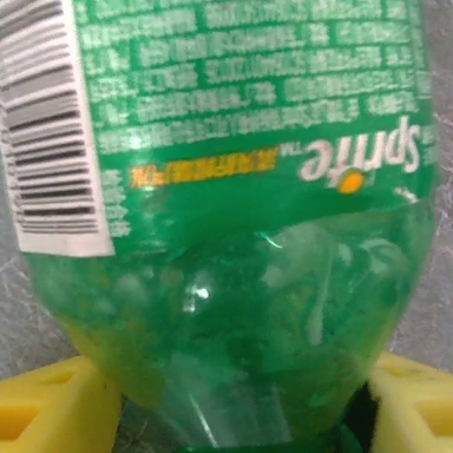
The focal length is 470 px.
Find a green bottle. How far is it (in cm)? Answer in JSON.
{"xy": [209, 83], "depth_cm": 5.7}
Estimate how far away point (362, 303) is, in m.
0.064
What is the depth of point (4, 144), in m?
0.072
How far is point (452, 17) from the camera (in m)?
0.111
